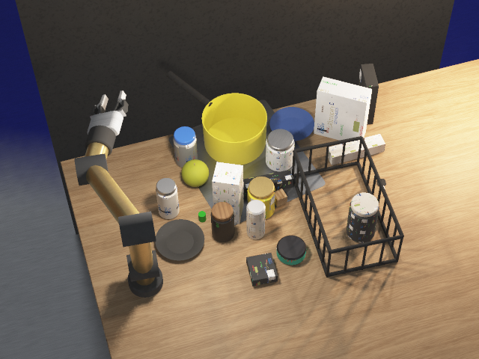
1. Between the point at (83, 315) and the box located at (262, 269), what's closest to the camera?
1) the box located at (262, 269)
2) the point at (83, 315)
1)
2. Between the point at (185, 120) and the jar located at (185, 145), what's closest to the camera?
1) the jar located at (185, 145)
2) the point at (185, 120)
1)
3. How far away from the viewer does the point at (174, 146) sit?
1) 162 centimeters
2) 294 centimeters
2)
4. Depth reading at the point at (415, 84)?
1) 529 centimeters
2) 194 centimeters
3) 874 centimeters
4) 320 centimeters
4)
